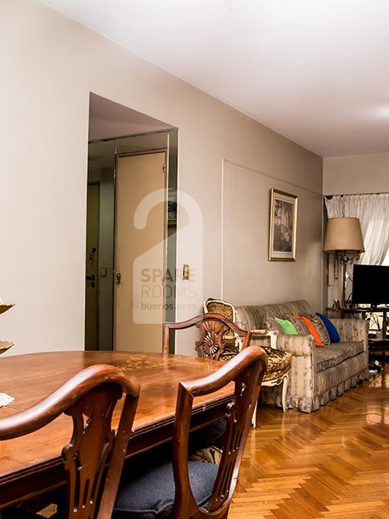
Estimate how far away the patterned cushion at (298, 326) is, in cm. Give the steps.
Edge pixels: (292, 315), (305, 335)
True size: about 24.5 cm
Size in pixels = sqrt((305 - 292)^2 + (335 - 315)^2) = 24 px
Focal length: about 550 px
Depth = focal length * true size / size in pixels = 550 * 24.5 / 24 = 561.5 cm
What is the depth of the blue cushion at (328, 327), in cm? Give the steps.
Edge pixels: (320, 312), (336, 342)
True size: about 38.7 cm
Size in pixels = sqrt((336 - 320)^2 + (342 - 312)^2) = 34 px
Depth = focal length * true size / size in pixels = 550 * 38.7 / 34 = 626.0 cm
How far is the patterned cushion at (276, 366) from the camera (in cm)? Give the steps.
Edge pixels: (271, 347), (271, 380)
True size: about 27.7 cm
Size in pixels = 380 - 347 = 33 px
Depth = focal length * true size / size in pixels = 550 * 27.7 / 33 = 461.7 cm
